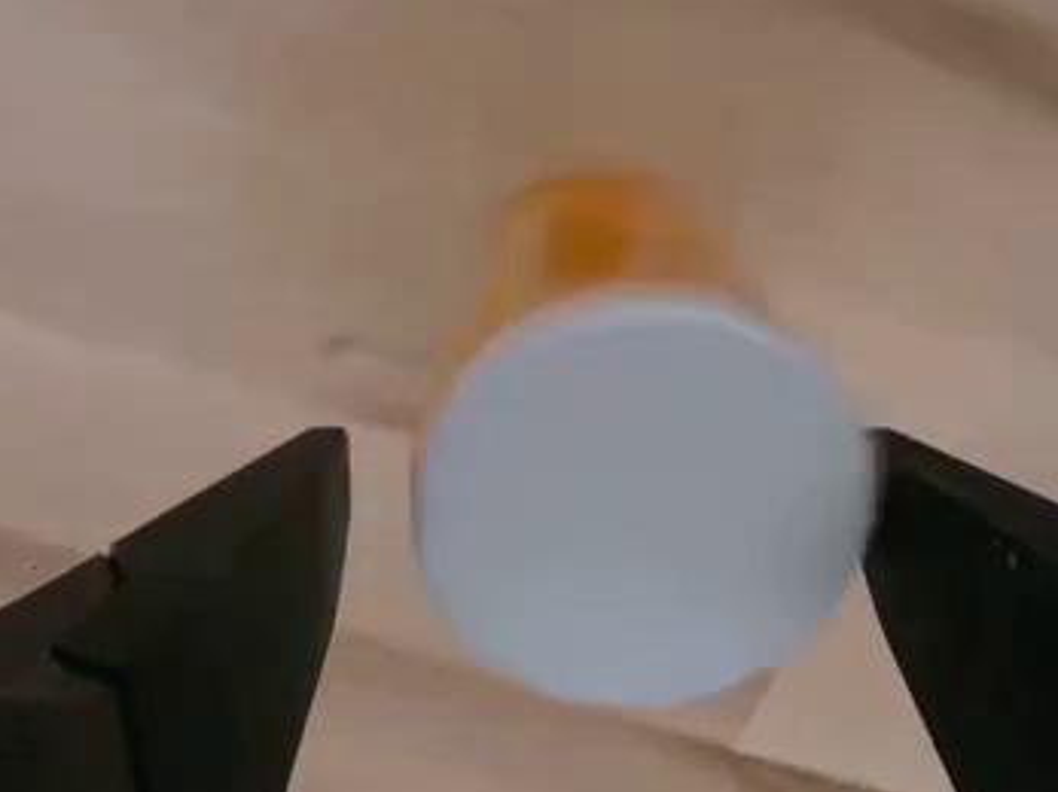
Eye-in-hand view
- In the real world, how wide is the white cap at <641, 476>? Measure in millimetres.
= 44
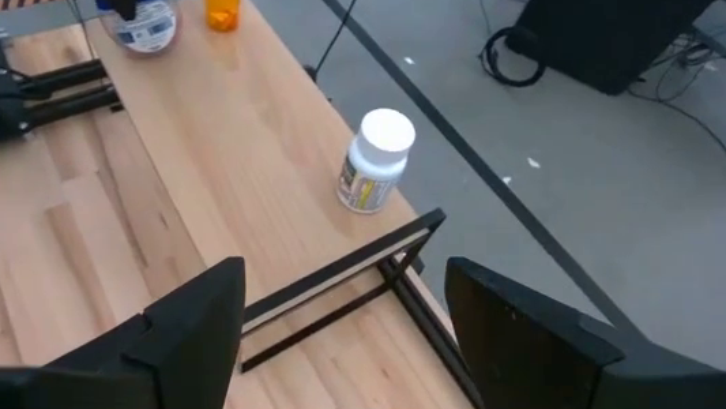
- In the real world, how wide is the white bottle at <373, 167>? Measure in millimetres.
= 47
